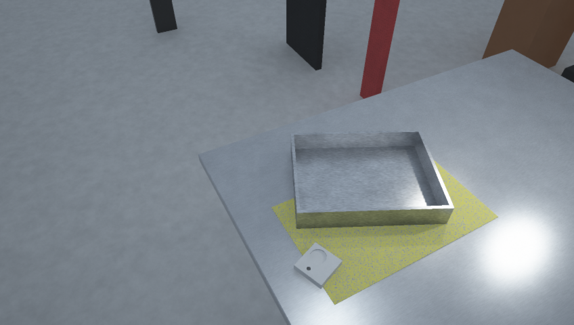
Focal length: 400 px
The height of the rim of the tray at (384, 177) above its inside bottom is 0.051 metres.
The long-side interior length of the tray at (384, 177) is 0.336 metres.
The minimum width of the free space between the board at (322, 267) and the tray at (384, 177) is 0.048 metres.
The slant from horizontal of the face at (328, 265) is 0°.
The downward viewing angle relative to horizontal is 45°.
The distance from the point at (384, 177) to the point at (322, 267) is 0.318 metres.
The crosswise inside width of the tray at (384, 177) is 0.254 metres.
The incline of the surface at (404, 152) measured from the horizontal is 0°.
